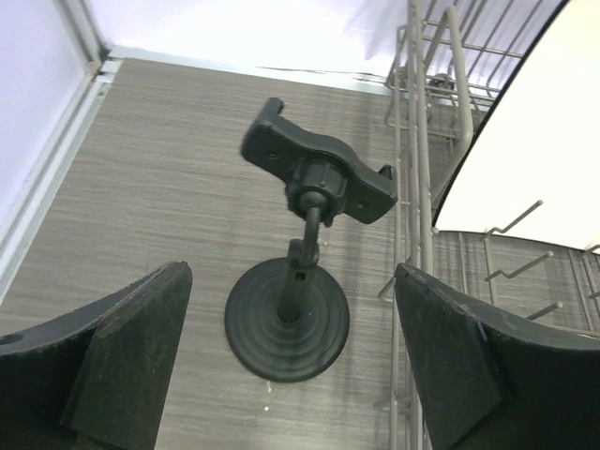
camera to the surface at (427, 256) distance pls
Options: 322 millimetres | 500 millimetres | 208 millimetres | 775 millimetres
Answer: 208 millimetres
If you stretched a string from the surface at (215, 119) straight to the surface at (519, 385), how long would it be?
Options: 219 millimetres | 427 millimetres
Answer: 427 millimetres
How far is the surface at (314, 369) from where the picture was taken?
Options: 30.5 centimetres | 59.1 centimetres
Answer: 30.5 centimetres
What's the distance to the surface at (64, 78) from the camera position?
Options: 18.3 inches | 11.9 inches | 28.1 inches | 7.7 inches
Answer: 18.3 inches
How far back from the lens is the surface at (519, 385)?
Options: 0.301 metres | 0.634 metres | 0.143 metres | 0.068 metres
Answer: 0.068 metres
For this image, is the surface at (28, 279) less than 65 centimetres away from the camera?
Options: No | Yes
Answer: Yes
